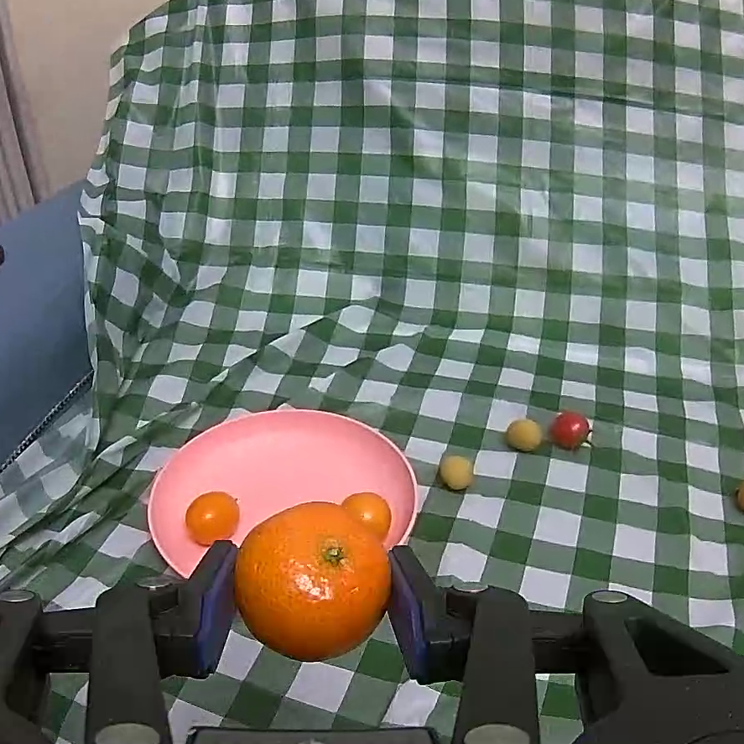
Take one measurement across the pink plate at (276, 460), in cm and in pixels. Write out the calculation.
Actual span ≈ 20.0 cm
Edge pixels: (148, 504), (410, 467)
Span in pixels = √((410 - 148)² + (504 - 467)²) = 265 px
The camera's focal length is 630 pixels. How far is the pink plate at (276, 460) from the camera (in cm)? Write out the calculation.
Depth = focal length × actual span / span in pixels = 630 × 20.0 / 265 = 47.5 cm
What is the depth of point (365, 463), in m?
0.494
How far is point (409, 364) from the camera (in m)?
0.607
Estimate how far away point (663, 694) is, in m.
0.060
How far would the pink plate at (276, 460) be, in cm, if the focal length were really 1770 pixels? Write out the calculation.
Depth = focal length × actual span / span in pixels = 1770 × 20.0 / 265 = 133.6 cm
